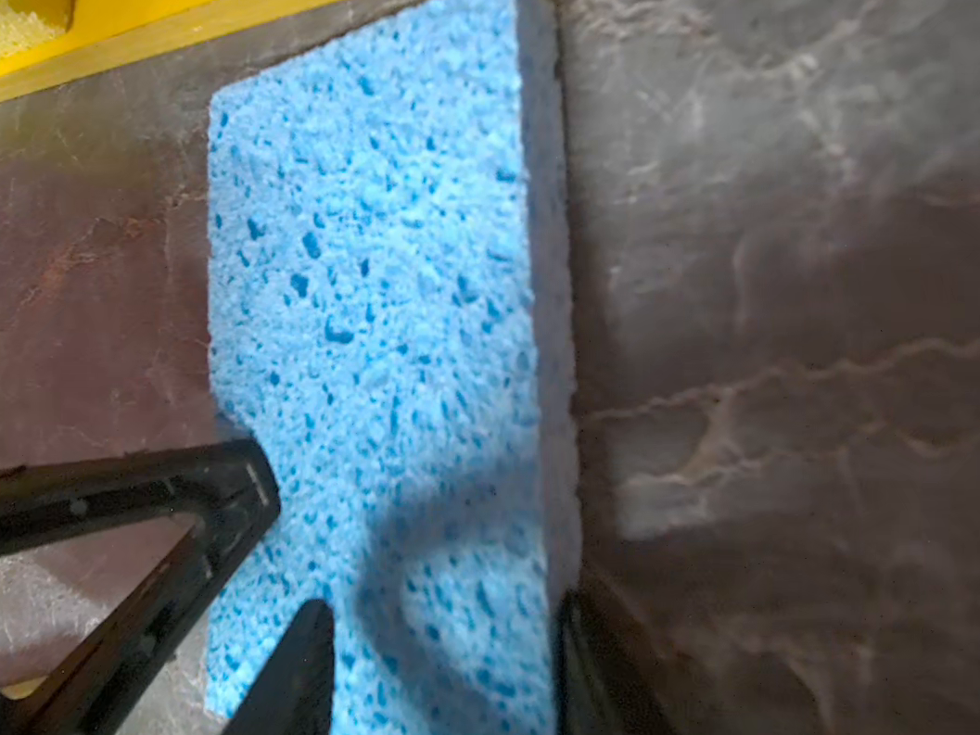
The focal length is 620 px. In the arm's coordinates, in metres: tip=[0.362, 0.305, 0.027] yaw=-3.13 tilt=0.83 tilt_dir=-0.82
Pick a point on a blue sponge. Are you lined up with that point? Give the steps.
Blue sponge: at (393, 367)
Where the gripper would land if lowered straight down: (439, 637)
Gap right in the picture ≈ -0.009 m
Gap up in the picture ≈ 0.038 m
Picture right, in the arm's axes = (cos(yaw), sin(yaw)) = (cos(-3.13), sin(-3.13)) = (-1.000, -0.012)
Picture up, in the arm's axes = (-sin(yaw), cos(yaw)) = (0.012, -1.000)
Move = gap right × picture right + gap up × picture up = -0.009 × (-1.000, -0.012) + 0.038 × (0.012, -1.000) = (0.009, -0.038) m
New position = tip + move = (0.362, 0.305) + (0.009, -0.038) = (0.371, 0.267) m
Length of the move = √(0.009² + (-0.038)²) = 0.039 m
Lined up (within 0.02 m)? 0.039 ≥ 0.02, so no
